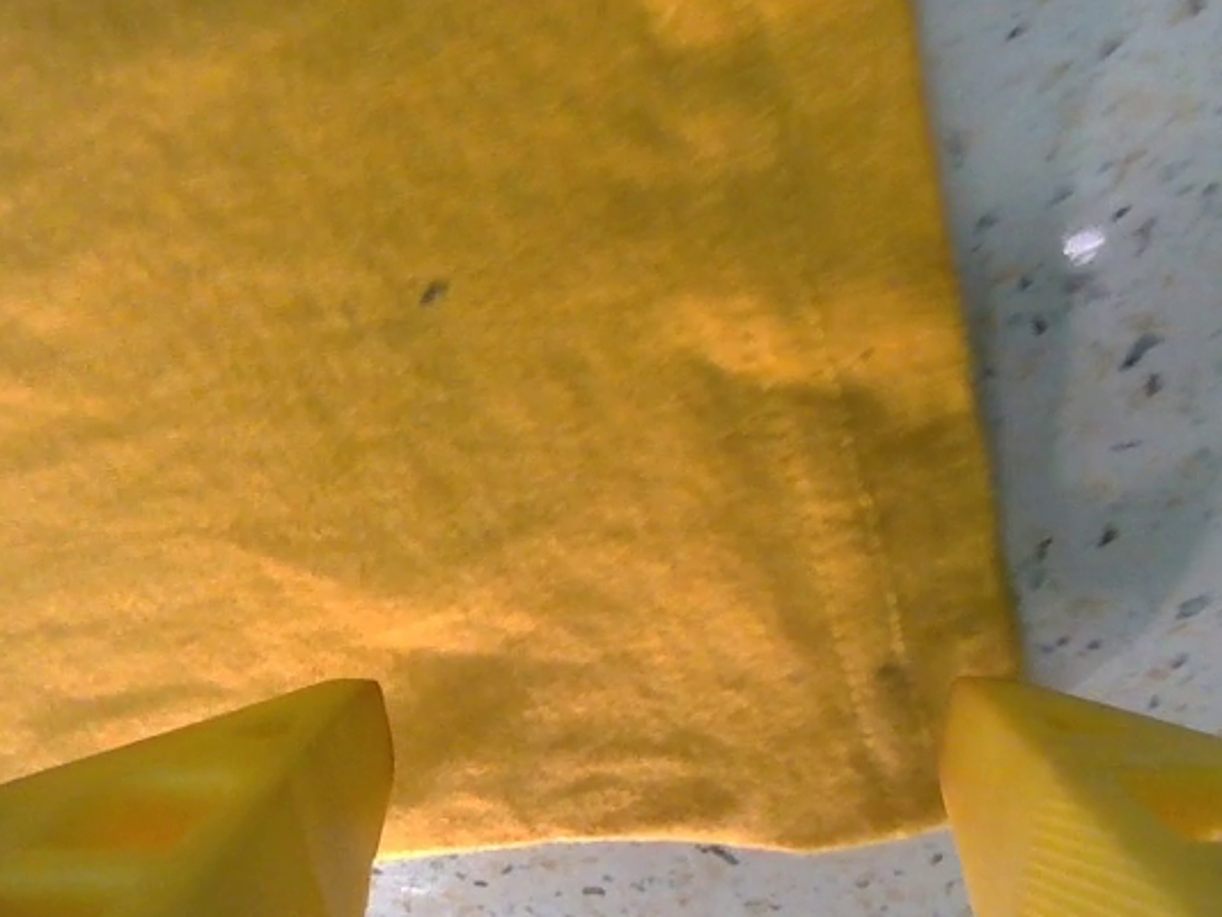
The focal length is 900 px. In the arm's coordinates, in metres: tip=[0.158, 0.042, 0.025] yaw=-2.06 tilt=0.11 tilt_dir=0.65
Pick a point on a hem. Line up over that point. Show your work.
Hem: at (833, 521)
Going straight down, the gripper lands at: (678, 626)
Error right in the picture ≈ 0.017 m
Error up in the picture ≈ 0.016 m
Picture right, in the arm's axes = (cos(yaw), sin(yaw)) = (cos(-2.06), sin(-2.06)) = (-0.470, -0.883)
Picture up, in the arm's axes = (-sin(yaw), cos(yaw)) = (0.883, -0.470)
Move = error right × picture right + error up × picture up = 0.017 × (-0.470, -0.883) + 0.016 × (0.883, -0.470) = (0.006, -0.023) m
Goal = tip + move = (0.158, 0.042) + (0.006, -0.023) = (0.164, 0.019) m
Distance to move = √(0.006² + (-0.023)²) = 0.024 m
Already lined up (within 0.02 m)? 0.024 ≥ 0.02, so no
